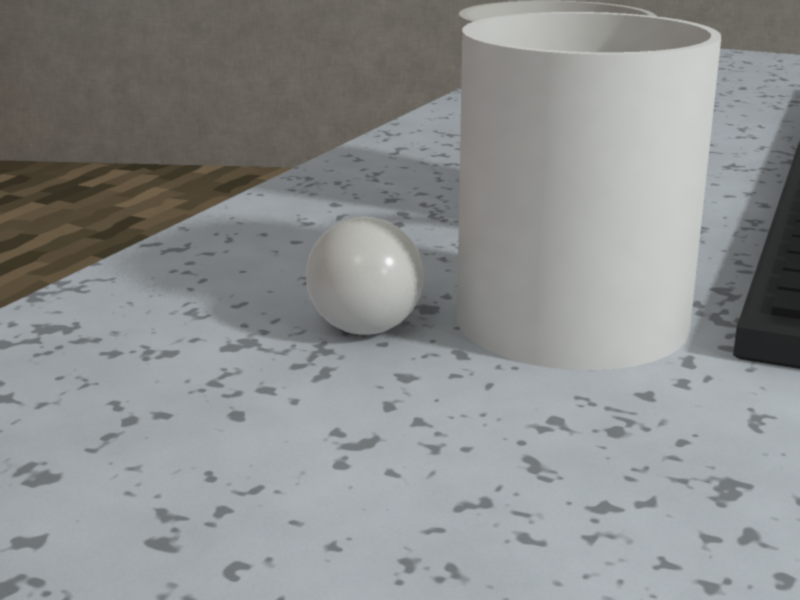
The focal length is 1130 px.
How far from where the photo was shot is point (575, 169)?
336 millimetres

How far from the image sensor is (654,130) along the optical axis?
13.11 inches

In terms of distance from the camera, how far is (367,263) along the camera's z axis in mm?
362

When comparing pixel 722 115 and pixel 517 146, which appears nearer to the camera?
pixel 517 146

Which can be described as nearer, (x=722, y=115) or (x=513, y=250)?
(x=513, y=250)

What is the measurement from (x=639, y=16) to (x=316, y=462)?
7.61 inches

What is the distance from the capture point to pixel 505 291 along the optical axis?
361mm

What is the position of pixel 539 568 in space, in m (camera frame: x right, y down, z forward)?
(0.033, 0.063, 0.264)

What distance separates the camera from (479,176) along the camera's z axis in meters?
0.357

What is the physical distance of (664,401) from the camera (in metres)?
0.341

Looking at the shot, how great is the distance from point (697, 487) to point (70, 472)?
167 mm

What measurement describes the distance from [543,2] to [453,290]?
16.7cm

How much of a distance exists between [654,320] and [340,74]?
120.93 inches

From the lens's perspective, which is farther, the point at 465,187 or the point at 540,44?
the point at 540,44

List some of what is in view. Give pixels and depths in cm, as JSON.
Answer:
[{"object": "ball", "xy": [364, 275], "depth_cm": 36.2}]

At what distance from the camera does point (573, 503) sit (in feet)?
0.949

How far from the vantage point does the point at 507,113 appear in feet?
1.115

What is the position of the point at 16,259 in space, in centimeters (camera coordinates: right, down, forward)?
(-92.8, -9.8, 273.0)
